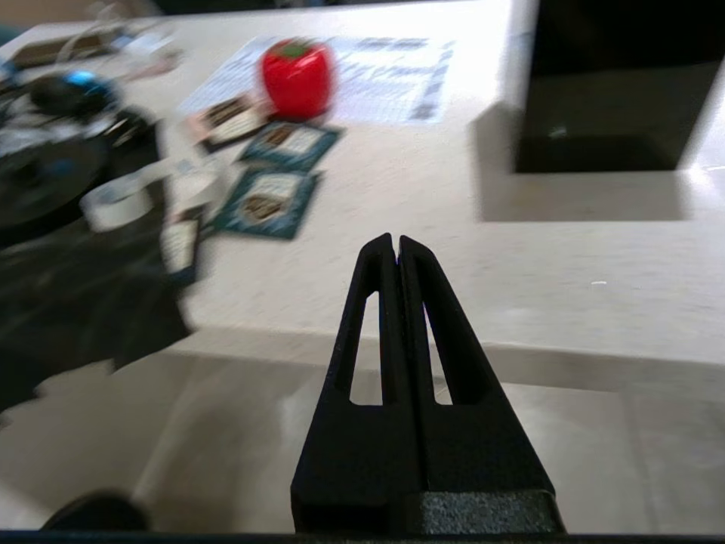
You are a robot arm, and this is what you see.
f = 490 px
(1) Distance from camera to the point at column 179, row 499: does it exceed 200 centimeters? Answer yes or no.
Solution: No
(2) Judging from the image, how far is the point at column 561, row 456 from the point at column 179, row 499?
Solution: 86.9 centimeters
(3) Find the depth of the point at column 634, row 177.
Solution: 38.1 centimeters
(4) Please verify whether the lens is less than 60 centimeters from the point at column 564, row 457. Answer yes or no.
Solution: No
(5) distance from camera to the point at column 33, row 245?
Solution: 35.7 centimeters
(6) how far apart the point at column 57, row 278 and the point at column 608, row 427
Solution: 116.4 centimeters
